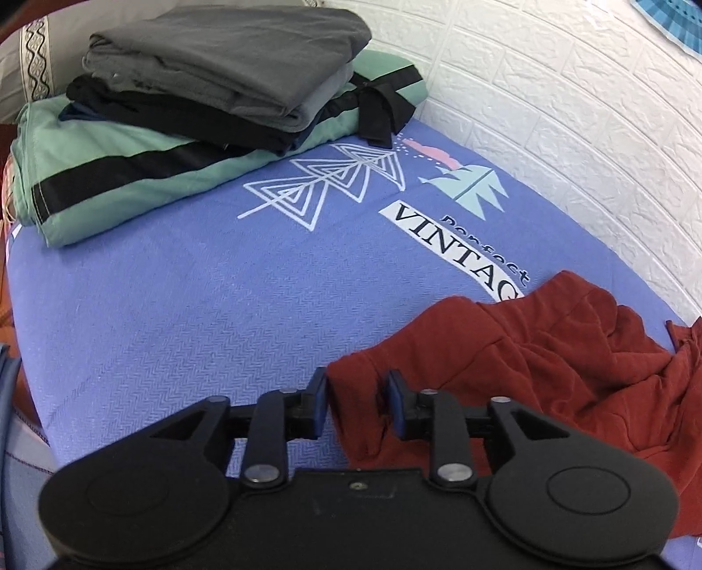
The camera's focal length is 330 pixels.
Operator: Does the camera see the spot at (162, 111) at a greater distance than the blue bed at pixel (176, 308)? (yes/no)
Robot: Yes
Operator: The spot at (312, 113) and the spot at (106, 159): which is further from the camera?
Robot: The spot at (312, 113)
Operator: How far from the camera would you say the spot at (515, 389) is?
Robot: 14.7 cm
